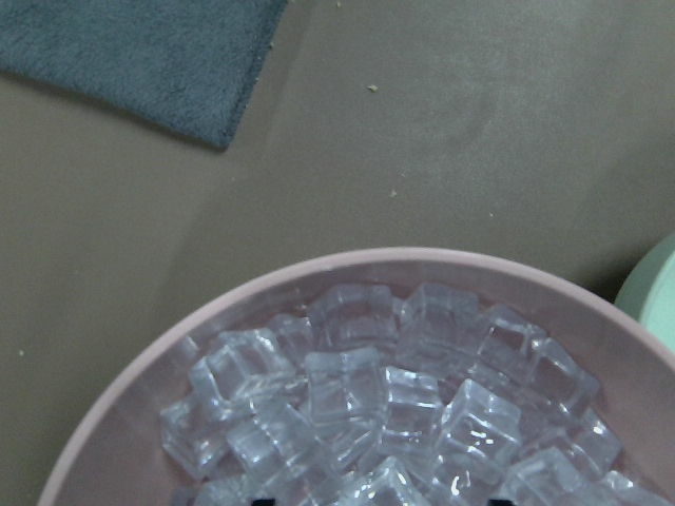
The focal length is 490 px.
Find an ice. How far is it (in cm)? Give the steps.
Location: (345, 378)
Opposite edges: (309, 389), (383, 382)
Apparent size = √((383 - 309)² + (389 - 382)²) = 74 px
Real size ≈ 2.5 cm
Distance from the camera = focal length · real size / apparent size = 490 · 2.5 / 74 = 16.6 cm
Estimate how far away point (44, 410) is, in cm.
21.9
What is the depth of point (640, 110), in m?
0.229
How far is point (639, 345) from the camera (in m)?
0.130
